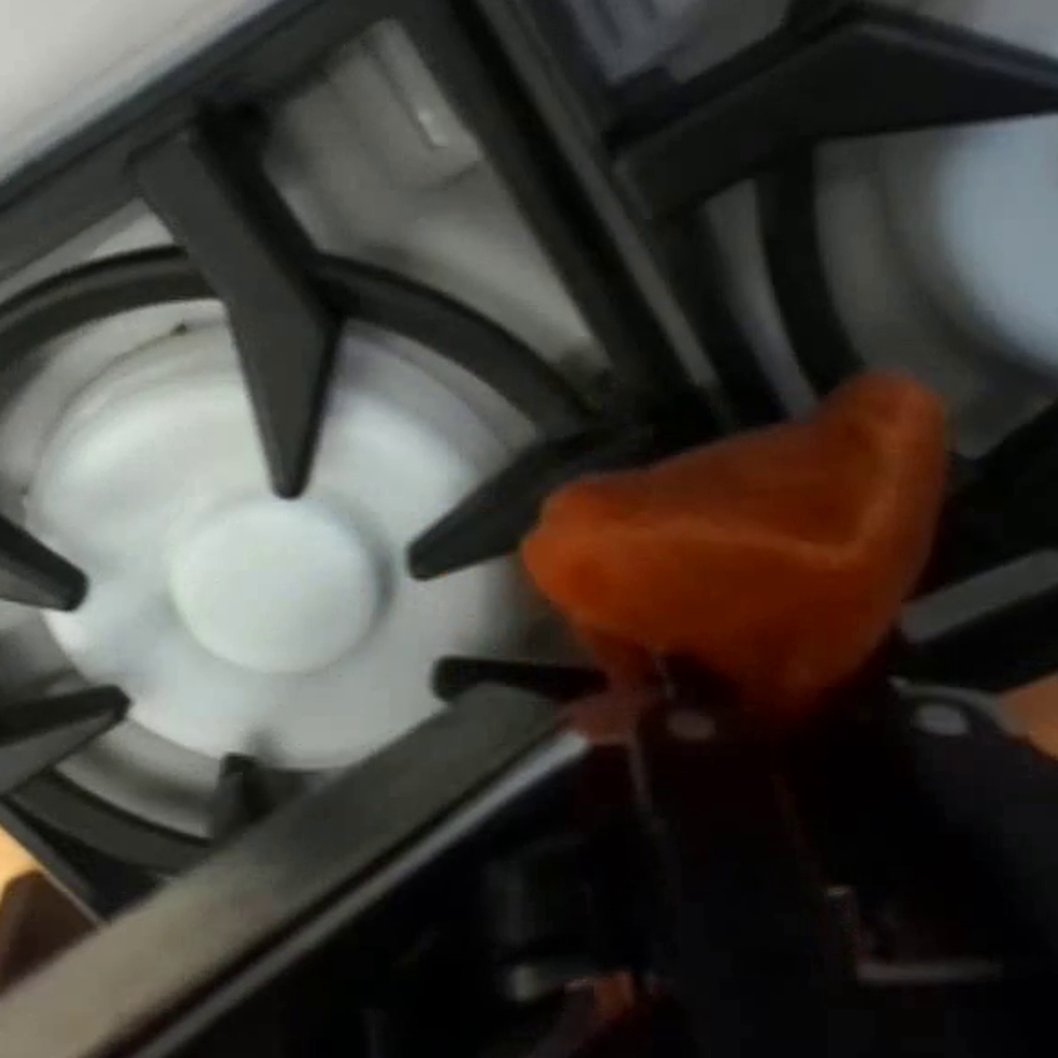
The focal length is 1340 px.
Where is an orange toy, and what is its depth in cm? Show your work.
Pixel: (764, 547)
Edges: (584, 639), (940, 507)
Apparent size = √((940 − 584)² + (639 − 507)²) = 380 px
Actual size ≈ 3.9 cm
Distance = focal length × actual size / apparent size = 1340 × 3.9 / 380 = 13.8 cm
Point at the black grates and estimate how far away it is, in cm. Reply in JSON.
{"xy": [243, 307], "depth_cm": 15.9}
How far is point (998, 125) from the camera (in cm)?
15.3
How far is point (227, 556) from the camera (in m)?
0.183
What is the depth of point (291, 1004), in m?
0.095
